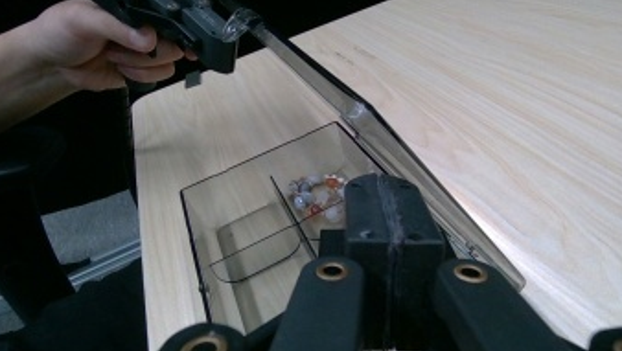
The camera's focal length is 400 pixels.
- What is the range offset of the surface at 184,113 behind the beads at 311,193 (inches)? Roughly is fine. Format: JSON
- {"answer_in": 7}
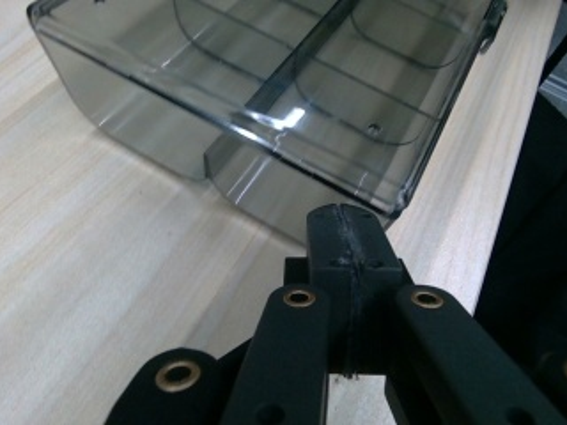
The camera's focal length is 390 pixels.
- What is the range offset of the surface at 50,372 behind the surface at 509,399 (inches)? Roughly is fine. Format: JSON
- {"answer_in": 3}
